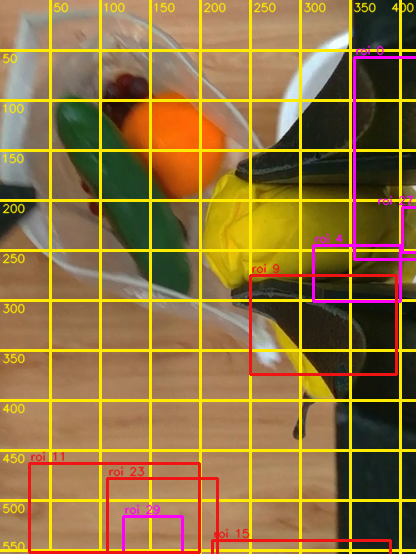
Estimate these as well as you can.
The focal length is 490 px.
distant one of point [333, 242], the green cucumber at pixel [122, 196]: The green cucumber at pixel [122, 196].
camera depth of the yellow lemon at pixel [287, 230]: 4.7 inches.
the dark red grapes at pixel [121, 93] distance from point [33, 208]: 5.8 inches.
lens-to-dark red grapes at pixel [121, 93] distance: 13.7 inches.
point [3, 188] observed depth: 9.3 inches.
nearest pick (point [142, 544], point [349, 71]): Point [349, 71].
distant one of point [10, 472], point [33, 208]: Point [10, 472].
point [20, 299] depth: 19.5 inches.
